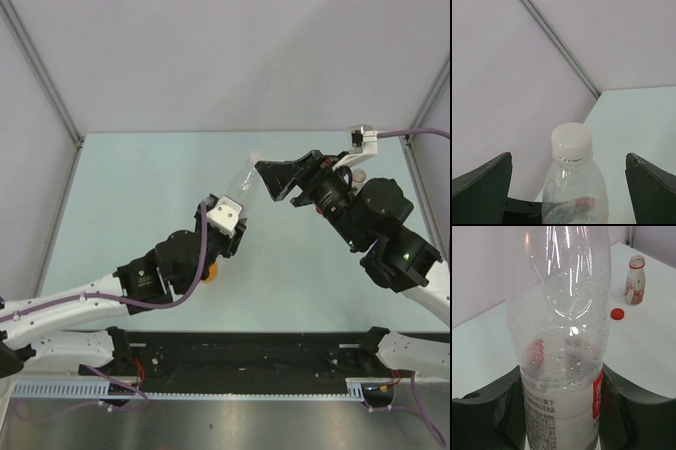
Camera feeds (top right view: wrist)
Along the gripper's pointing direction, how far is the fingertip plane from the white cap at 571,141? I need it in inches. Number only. 1.1
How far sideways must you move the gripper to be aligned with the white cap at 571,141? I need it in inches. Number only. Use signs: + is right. 0.1
